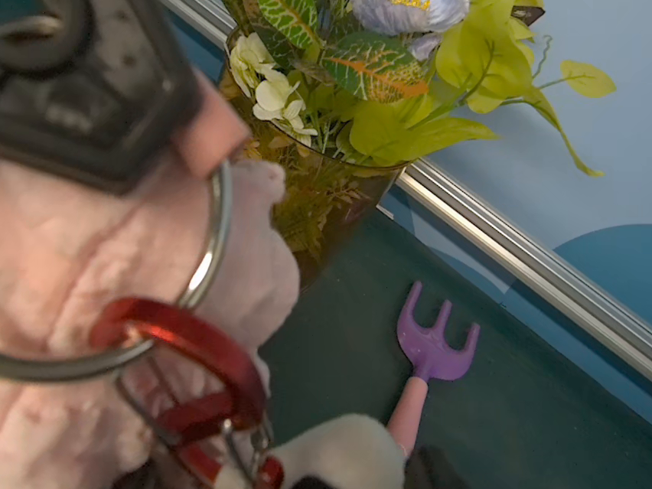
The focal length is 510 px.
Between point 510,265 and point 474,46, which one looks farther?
point 510,265

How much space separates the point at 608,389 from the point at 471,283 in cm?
17.3

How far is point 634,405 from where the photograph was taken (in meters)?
0.594

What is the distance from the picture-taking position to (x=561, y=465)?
0.509 metres

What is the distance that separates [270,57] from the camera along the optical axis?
341mm

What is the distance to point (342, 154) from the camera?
0.373m

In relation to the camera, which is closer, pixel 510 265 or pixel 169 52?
pixel 169 52

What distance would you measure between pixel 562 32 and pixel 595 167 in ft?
0.411

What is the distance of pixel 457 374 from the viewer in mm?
494

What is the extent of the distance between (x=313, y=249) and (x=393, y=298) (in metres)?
0.136

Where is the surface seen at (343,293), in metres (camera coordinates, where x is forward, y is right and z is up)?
(0.510, 0.015, -0.041)

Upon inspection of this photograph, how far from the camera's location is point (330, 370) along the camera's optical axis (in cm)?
45.0

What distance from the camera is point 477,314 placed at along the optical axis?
582mm

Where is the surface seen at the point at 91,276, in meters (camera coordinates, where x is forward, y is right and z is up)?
(0.064, -0.030, -0.004)

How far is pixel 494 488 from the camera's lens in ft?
1.503

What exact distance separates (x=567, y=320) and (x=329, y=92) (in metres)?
0.382

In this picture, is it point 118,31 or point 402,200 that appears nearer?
point 118,31
